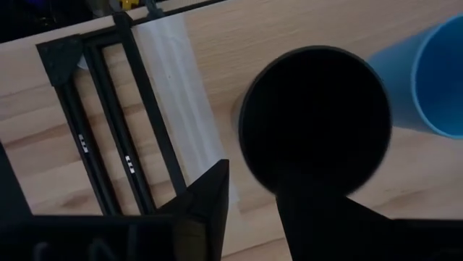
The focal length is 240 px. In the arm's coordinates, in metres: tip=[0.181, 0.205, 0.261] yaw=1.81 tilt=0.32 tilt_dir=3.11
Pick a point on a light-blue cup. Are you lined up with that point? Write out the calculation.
Light-blue cup: at (432, 51)
Spot straight below the gripper: (232, 145)
Error right in the image ~ 0.147 m
Error up in the image ~ 0.077 m
Image right, in the arm's axes = (cos(yaw), sin(yaw)) = (cos(1.81), sin(1.81)) = (-0.237, 0.972)
Image up, in the arm's axes = (-sin(yaw), cos(yaw)) = (-0.972, -0.237)
Move = error right * image right + error up * image up = 0.147 * (-0.237, 0.972) + 0.077 * (-0.972, -0.237) = (-0.110, 0.125) m
Target = tip + move = (0.181, 0.205) + (-0.110, 0.125) = (0.071, 0.330) m
Distance to move = sqrt((-0.110)**2 + 0.125**2) = 0.167 m
Lined up (within 0.02 m)? 0.167 >= 0.02, so no
